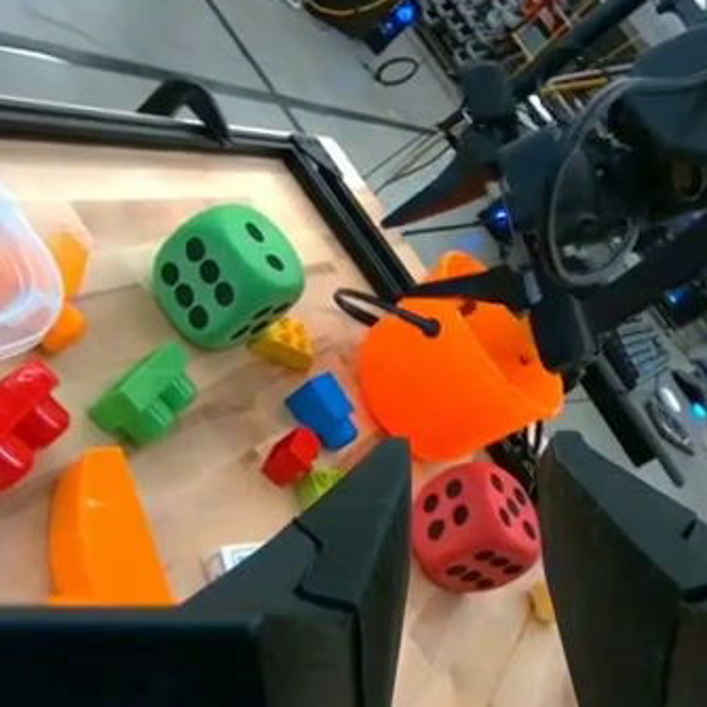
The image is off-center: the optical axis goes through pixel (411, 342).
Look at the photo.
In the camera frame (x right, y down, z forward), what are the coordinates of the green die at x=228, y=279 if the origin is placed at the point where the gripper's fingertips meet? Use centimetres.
[-13.5, -6.2, 35.9]

